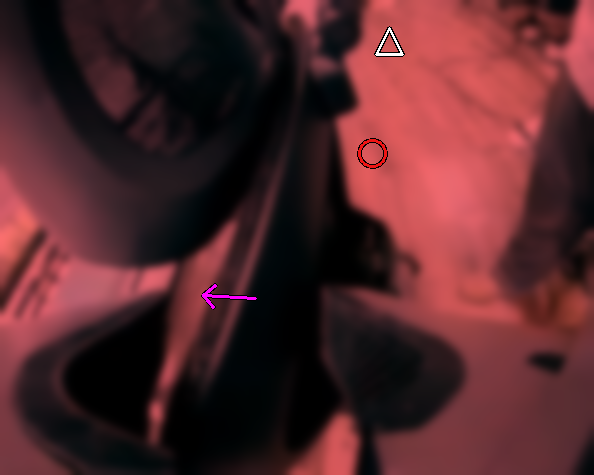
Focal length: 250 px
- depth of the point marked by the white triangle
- About 214 centimetres.
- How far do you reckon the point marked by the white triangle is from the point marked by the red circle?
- About 163 centimetres.
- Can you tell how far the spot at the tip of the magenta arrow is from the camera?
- About 177 centimetres.
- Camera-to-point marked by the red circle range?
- About 160 centimetres.
